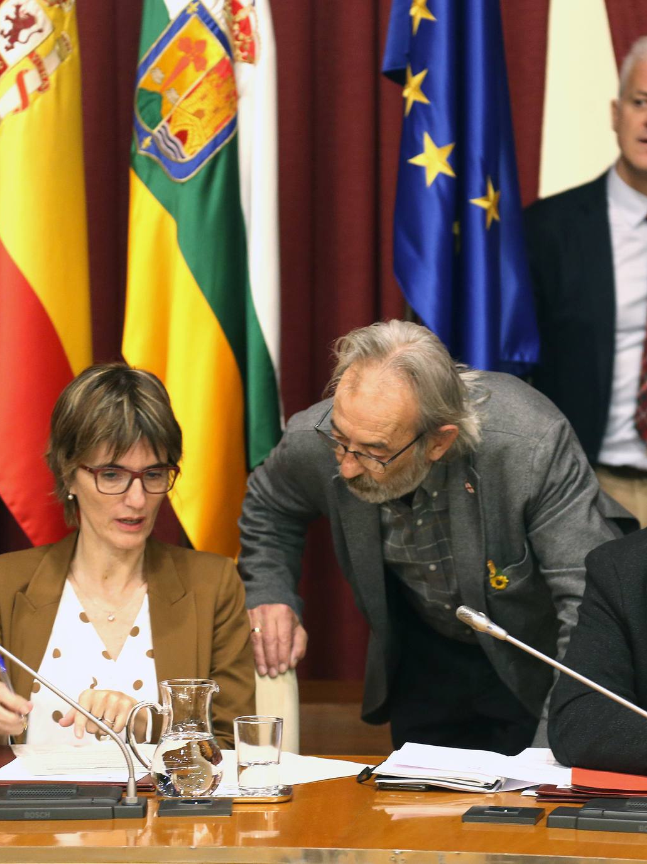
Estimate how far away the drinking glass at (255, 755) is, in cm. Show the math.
Endpoints: (258, 715), (258, 796)
True size ≈ 11.8 cm
Size in the image = 796 - 715 = 81 px
Focal length ≈ 2930 px
Distance from the camera = focal length · true size / size in the image = 2930 · 11.8 / 81 = 426.8 cm
